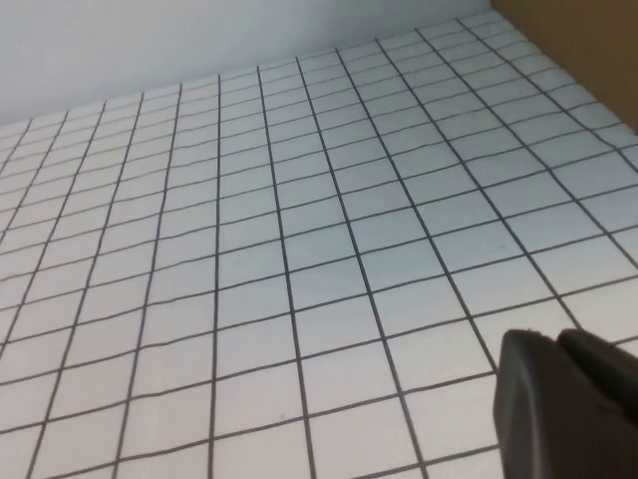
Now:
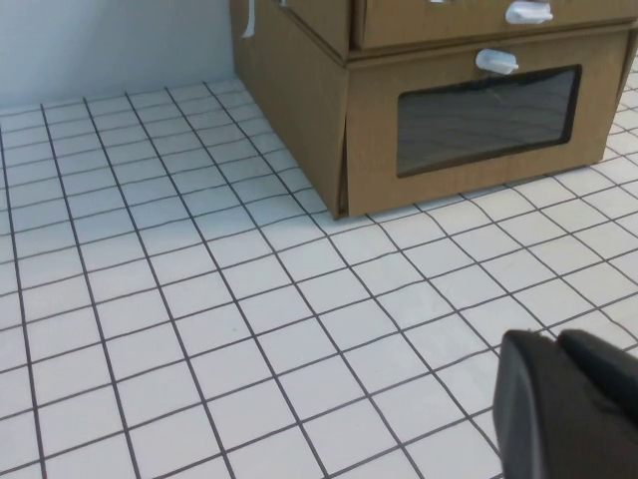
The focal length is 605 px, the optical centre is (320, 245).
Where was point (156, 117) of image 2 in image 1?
[406, 55]
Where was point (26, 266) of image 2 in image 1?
[283, 191]
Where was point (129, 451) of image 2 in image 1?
[386, 360]
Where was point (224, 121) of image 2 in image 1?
[480, 50]
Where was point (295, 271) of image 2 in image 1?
[576, 188]
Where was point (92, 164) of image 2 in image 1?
[344, 101]
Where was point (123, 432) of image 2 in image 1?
[379, 341]
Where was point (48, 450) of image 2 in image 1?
[304, 352]
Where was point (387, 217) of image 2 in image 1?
out of view
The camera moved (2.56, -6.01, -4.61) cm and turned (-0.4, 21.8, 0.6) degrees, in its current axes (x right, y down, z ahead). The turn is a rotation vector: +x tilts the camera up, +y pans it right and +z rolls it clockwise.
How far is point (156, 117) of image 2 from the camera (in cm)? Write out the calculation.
Match in image 1: (406, 55)
Lens distortion: small
Without the rotation = (406, 55) rotated by (0.4, -21.8, -0.6) degrees = (170, 47)
Disparity in y = 47 - 117 = -70 px
Pixels from centre = 47 - 245 = -198 px
Depth = (focal length · move down - pixels from centre · move ahead) / disparity = (605 · (-6.01) - (-198) · (-4.61)) / (-70) = (-3636.05 - 912.78) / (-70) = -4548.83 / (-70) = 65.0 cm
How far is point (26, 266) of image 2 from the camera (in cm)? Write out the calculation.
Match in image 1: (283, 191)
Lens distortion: small
Without the rotation = (283, 191) rotated by (0.4, -21.8, -0.6) degrees = (33, 183)
Disparity in y = 183 - 266 = -83 px
Pixels from centre = 183 - 245 = -62 px
Depth = (focal length · move down - pixels from centre · move ahead) / disparity = (605 · (-6.01) - (-62) · (-4.61)) / (-83) = (-3636.05 - 285.82) / (-83) = -3921.87 / (-83) = 47.3 cm
